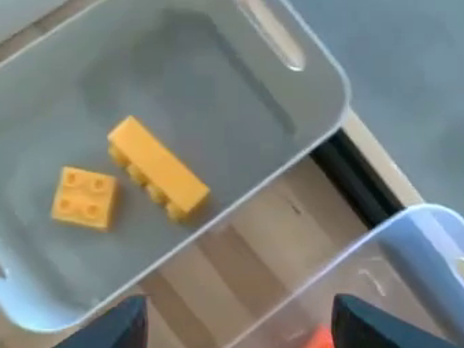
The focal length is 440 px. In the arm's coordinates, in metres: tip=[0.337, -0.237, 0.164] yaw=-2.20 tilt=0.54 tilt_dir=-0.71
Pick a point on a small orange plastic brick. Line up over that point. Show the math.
Small orange plastic brick: at (86, 192)
Where the gripper would land: (206, 316)
Gap right in the picture ≈ -0.071 m
Gap up in the picture ≈ 0.071 m
Picture right, in the arm's axes = (cos(yaw), sin(yaw)) = (cos(-2.20), sin(-2.20)) = (-0.589, -0.808)
Picture up, in the arm's axes = (-sin(yaw), cos(yaw)) = (0.808, -0.589)
Move = gap right × picture right + gap up × picture up = -0.071 × (-0.589, -0.808) + 0.071 × (0.808, -0.589) = (0.099, 0.016) m
Target = tip + move = (0.337, -0.237) + (0.099, 0.016) = (0.436, -0.221) m
Distance to move = √(0.099² + 0.016²) = 0.100 m
Lined up before the move (within 0.02 m)? 0.100 ≥ 0.02, so no
